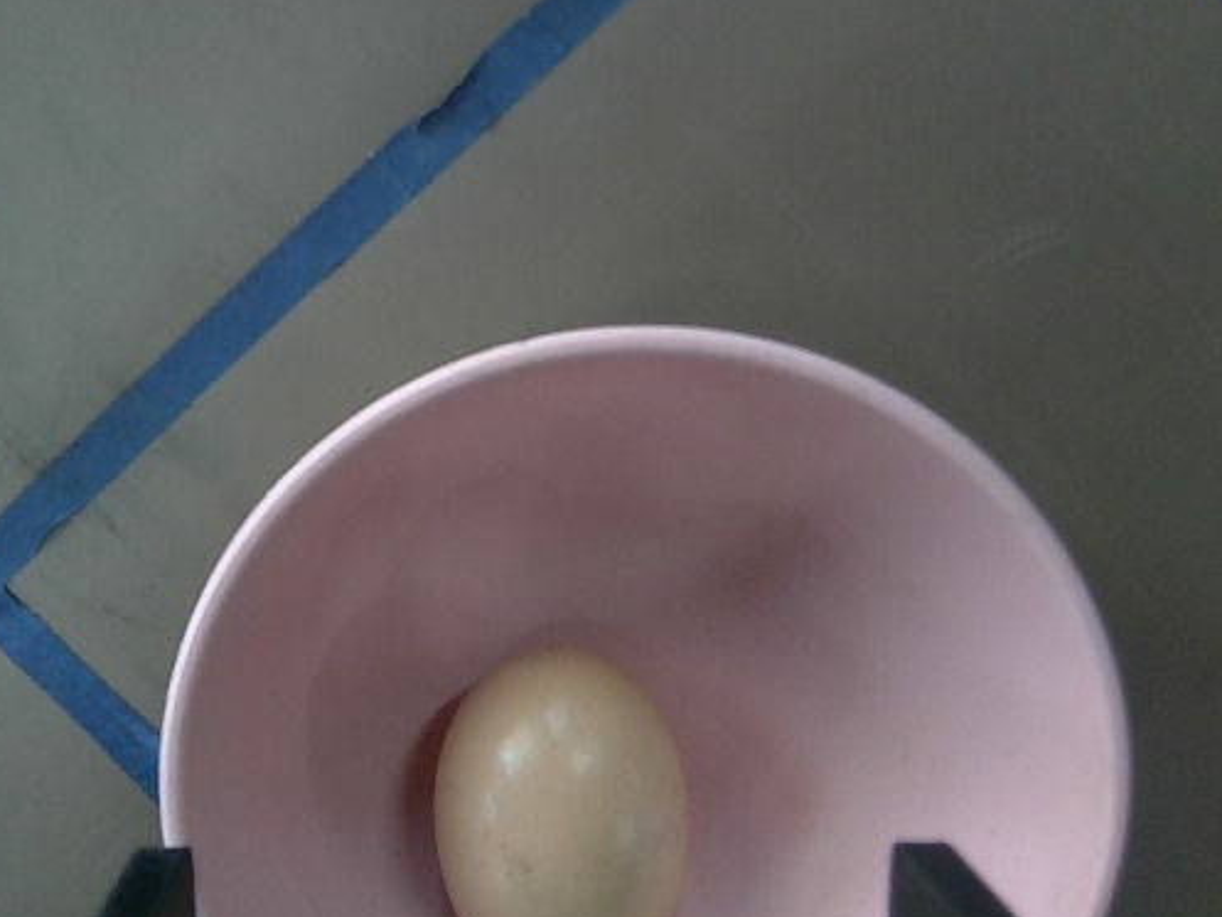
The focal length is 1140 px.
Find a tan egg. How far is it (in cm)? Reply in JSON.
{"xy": [556, 780], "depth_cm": 18.0}
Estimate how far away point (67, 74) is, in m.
0.200
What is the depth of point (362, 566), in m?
0.194
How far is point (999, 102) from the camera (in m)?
0.192
